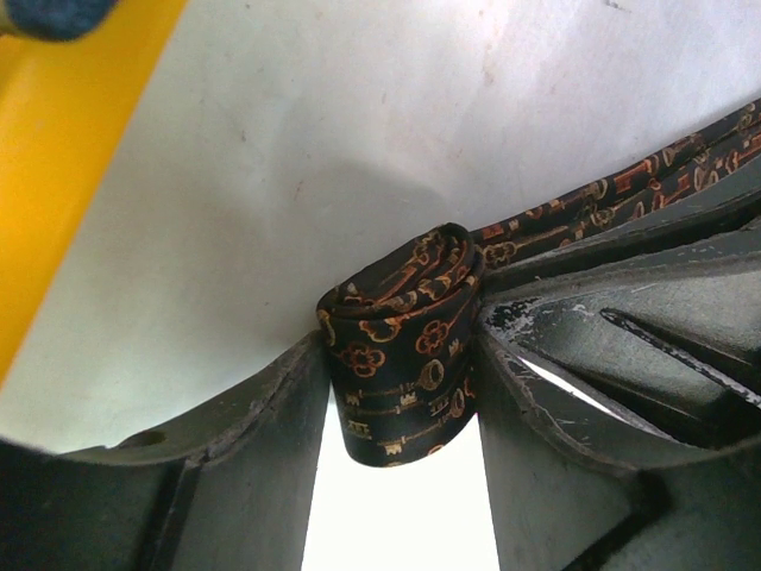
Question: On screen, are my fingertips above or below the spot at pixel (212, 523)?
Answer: In the photo, the fingertips are above the spot at pixel (212, 523).

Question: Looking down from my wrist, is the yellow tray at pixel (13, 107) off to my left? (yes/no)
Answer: yes

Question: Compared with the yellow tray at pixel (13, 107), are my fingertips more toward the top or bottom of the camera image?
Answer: The fingertips are closer to the bottom edge than the yellow tray at pixel (13, 107).

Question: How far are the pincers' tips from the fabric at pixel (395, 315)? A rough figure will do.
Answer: From the end effector fingertips to the fabric at pixel (395, 315) it is 1 inch.

